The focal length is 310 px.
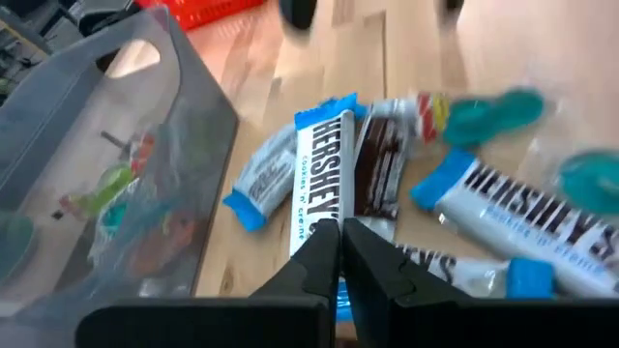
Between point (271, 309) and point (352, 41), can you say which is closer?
point (271, 309)

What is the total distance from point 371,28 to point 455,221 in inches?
6.30

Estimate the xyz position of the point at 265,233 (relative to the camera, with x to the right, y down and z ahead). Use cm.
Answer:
(-2.5, 3.0, 16.9)

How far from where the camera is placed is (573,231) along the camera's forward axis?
104mm

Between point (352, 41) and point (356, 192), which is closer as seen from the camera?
point (356, 192)

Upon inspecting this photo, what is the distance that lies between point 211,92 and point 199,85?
1.2 centimetres

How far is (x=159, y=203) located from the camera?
0.152m

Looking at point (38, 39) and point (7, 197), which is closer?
point (7, 197)

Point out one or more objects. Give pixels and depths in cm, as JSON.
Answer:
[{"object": "blue-and-white mini bar", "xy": [322, 184], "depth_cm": 12.5}]

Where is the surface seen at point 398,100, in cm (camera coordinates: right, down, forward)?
(4.6, -4.1, 16.6)

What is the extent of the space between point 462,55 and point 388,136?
72mm

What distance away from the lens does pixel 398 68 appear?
0.635ft

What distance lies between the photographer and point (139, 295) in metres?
0.137

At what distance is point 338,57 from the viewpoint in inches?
8.80

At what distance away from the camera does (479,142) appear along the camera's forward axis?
145 mm

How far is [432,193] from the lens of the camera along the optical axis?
133mm

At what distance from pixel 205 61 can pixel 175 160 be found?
0.176 meters

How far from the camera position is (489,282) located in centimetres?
10.4
